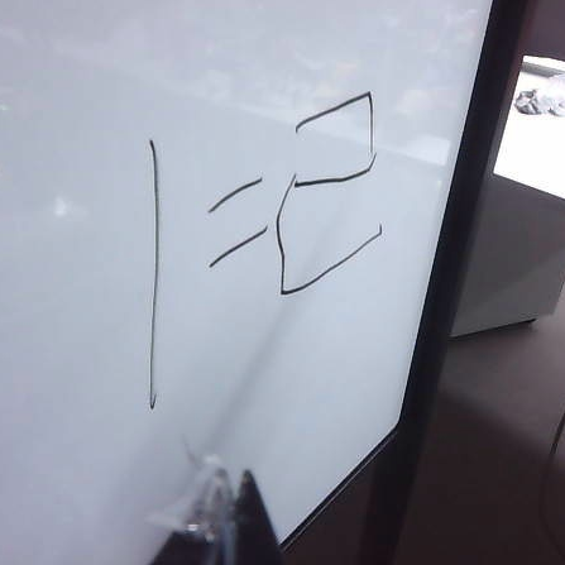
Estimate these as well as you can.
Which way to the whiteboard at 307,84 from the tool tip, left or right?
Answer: right
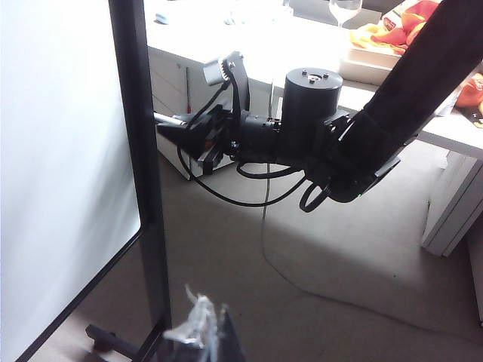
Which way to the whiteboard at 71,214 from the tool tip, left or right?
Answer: left
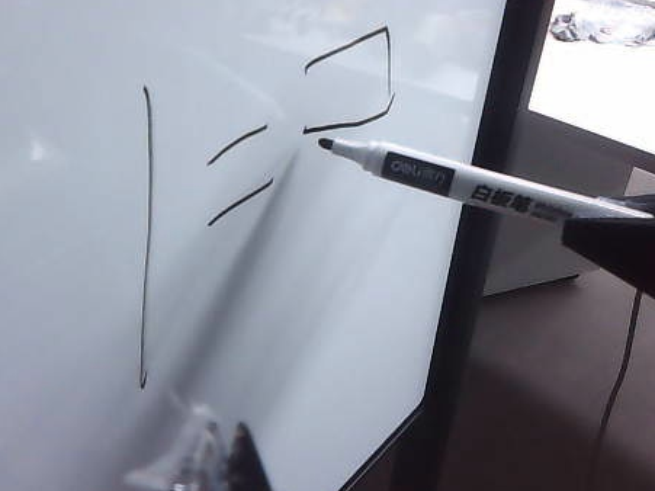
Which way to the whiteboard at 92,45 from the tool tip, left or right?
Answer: left
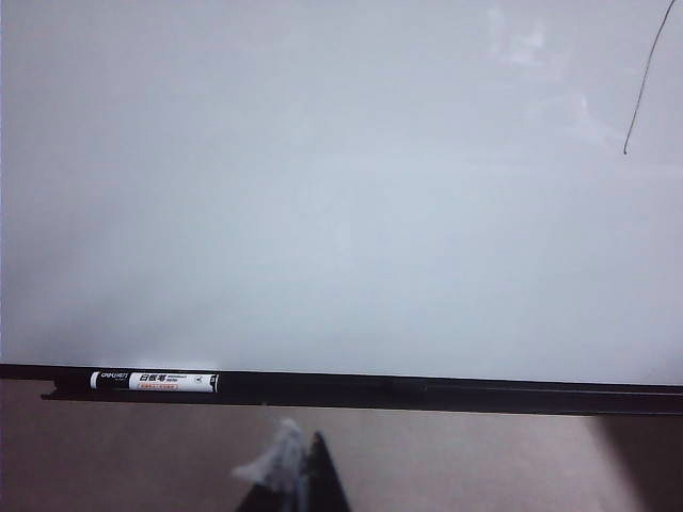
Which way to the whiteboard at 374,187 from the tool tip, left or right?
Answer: right
